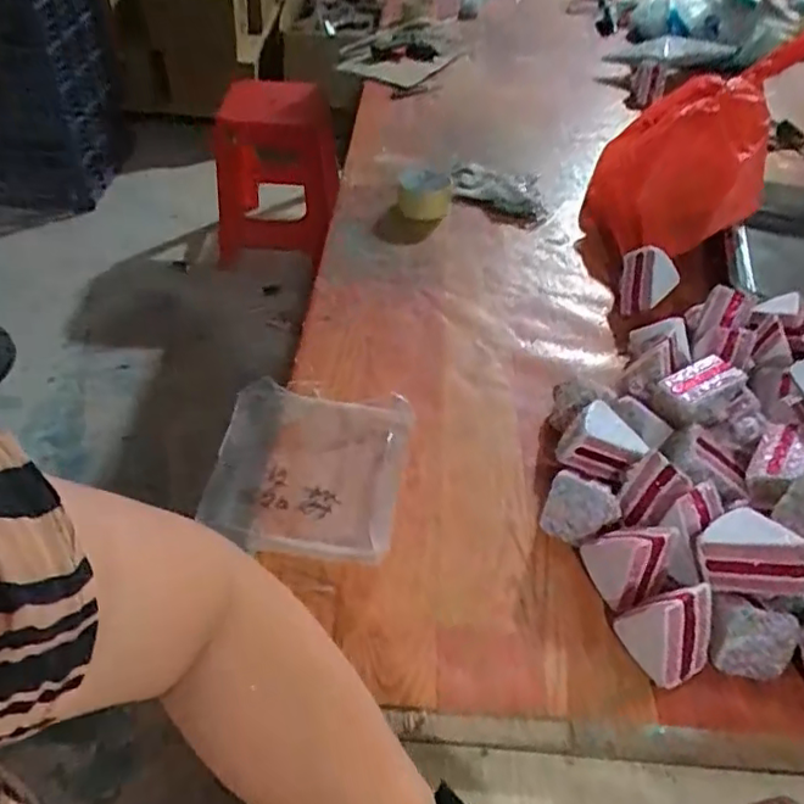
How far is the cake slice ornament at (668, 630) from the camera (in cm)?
55.6
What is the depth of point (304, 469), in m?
0.671
